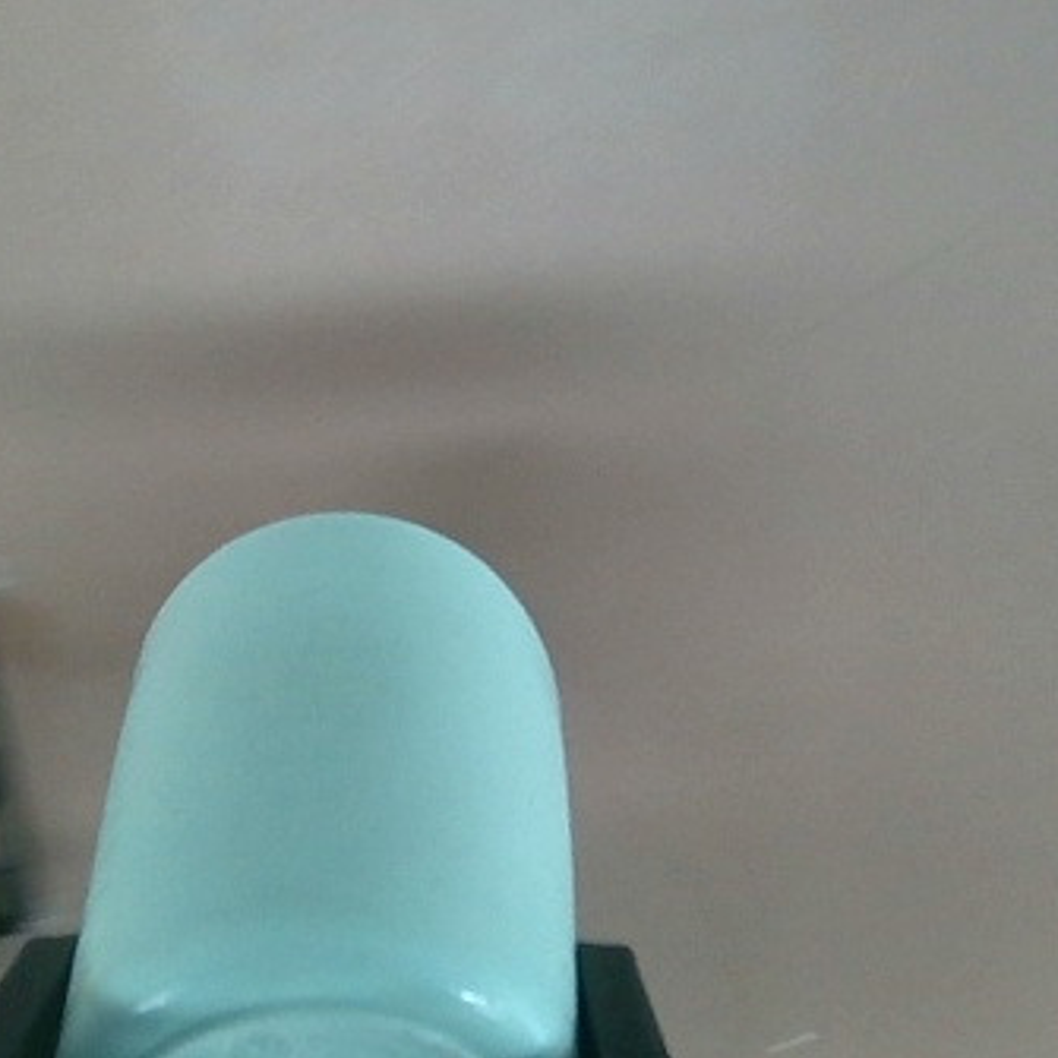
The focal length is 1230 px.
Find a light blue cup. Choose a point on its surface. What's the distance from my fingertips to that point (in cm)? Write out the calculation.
Where the fingertips would meet: at (338, 1002), depth ~ 16.4 cm
Light blue cup: at (317, 1056), depth ~ 12.0 cm
Ahead = object depth - fingertip depth = 12.0 - 16.4 = -4.4 cm
Right of the fingertips ~ 0.1 cm
Down from the fingertips ~ -1.1 cm
Straight-line distance = sqrt(ahead**2 + right**2 + down**2) = sqrt((-4.4)**2 + 0.1**2 + (-1.1)**2) = 4.5 cm
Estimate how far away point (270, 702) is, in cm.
15.4
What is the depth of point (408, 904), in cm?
12.6
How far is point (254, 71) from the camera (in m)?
0.37
